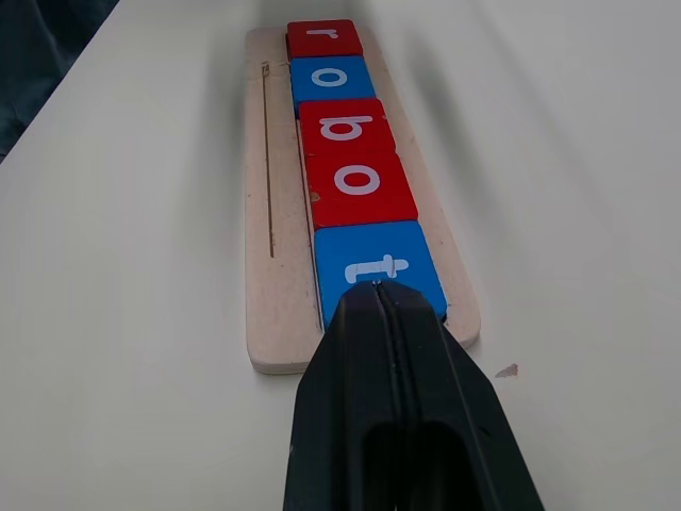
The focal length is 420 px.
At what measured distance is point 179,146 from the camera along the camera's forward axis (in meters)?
0.168

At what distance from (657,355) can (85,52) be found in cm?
26.8

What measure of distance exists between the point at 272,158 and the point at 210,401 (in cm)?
8.6

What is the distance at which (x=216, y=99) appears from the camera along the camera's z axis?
0.186 m

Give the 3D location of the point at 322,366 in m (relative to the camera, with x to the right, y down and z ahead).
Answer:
(-0.002, 0.019, 0.071)

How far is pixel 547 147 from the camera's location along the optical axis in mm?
168

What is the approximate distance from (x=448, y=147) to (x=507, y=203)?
0.116ft

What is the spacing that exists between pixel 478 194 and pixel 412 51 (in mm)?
101

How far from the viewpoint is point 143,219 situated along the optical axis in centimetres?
14.5

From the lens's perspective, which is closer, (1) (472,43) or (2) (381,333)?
(2) (381,333)

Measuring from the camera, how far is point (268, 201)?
14.0 cm

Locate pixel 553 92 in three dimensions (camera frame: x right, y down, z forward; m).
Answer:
(0.100, -0.075, 0.190)

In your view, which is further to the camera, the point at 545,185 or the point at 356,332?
the point at 545,185

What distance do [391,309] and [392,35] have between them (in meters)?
0.193

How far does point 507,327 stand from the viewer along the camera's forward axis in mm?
120

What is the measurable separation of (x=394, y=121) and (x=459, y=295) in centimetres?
8.3

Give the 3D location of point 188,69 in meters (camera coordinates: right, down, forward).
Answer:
(-0.070, -0.089, 0.200)

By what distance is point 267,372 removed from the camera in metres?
0.110

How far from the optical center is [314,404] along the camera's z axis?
0.065 m

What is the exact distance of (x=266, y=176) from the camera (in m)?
0.148

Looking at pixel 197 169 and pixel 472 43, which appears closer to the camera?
pixel 197 169

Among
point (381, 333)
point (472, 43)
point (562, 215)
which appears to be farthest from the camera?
point (472, 43)

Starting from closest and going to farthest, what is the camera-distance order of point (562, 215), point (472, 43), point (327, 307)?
point (327, 307) → point (562, 215) → point (472, 43)
